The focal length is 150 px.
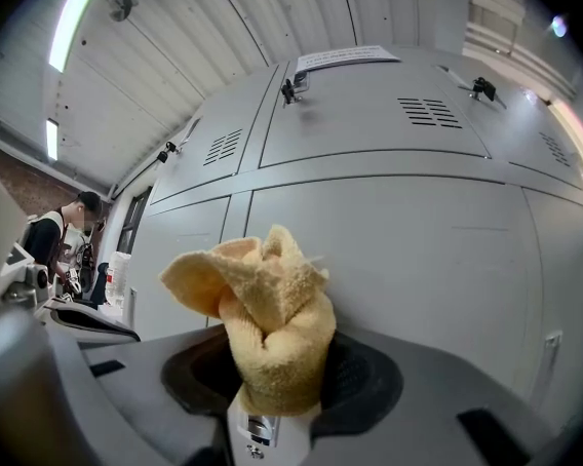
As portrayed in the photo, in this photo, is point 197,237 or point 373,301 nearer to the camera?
point 373,301

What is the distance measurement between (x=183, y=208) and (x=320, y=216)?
0.201 m

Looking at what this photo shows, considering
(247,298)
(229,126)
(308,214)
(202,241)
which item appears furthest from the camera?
(229,126)

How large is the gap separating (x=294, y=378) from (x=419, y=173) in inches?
6.55

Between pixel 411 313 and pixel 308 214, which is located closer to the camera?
pixel 411 313

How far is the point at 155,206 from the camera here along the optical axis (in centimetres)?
24.8

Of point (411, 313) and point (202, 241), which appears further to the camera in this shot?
point (202, 241)

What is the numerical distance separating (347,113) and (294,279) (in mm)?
199

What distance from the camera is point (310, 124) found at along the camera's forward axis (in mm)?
169

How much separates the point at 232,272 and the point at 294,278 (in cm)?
2.9

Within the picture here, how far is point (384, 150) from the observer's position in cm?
12.6

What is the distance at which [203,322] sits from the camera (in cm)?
12.8

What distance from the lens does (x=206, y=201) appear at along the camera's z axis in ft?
0.602

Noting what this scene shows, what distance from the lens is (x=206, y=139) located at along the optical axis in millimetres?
259

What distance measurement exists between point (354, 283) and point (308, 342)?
55mm

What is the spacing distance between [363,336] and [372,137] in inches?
6.68

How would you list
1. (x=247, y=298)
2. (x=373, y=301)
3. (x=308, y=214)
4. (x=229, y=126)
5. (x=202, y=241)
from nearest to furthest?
1. (x=247, y=298)
2. (x=373, y=301)
3. (x=308, y=214)
4. (x=202, y=241)
5. (x=229, y=126)

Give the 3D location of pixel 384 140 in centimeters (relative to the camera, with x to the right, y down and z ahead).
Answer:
(9.2, -9.2, 12.9)

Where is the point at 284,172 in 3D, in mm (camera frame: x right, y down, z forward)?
(-7, -61, 154)

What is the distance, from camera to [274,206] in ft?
0.470

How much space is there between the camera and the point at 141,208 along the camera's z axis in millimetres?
2072

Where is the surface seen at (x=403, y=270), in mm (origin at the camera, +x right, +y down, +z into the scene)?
(77, 24, 91)

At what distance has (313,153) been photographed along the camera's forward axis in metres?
0.151
